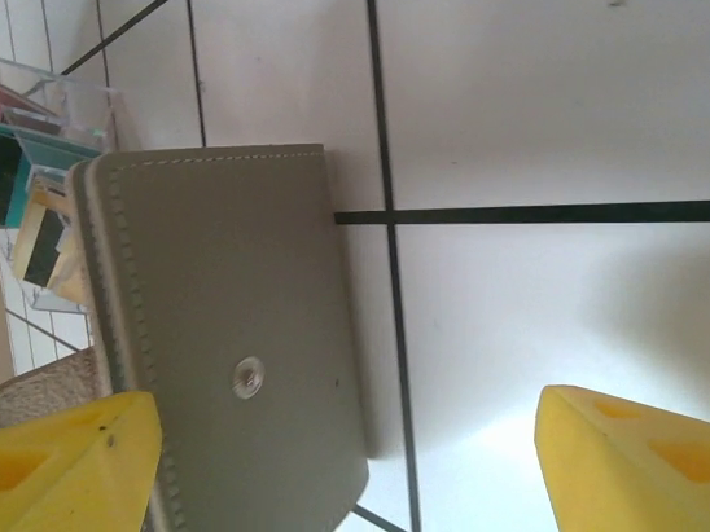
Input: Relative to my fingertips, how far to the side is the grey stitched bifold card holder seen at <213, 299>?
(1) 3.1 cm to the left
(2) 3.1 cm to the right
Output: 1
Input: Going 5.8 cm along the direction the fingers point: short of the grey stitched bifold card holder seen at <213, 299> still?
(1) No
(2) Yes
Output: 1
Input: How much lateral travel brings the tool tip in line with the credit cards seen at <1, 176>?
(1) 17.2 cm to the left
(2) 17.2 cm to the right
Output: 1
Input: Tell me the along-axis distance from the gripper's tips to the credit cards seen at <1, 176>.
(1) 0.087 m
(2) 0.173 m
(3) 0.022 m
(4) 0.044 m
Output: 2
